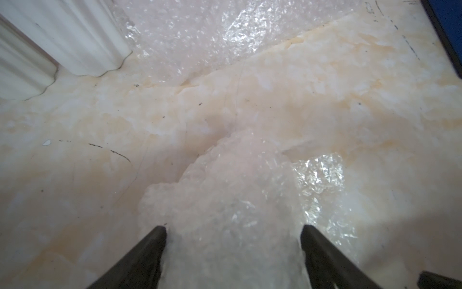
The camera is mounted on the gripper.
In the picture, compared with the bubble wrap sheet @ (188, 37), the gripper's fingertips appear lower.
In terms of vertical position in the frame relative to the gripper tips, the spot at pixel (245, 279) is further down.
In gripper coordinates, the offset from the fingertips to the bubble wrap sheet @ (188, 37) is 3.9cm to the left, 10.1cm up and 10.5cm forward.
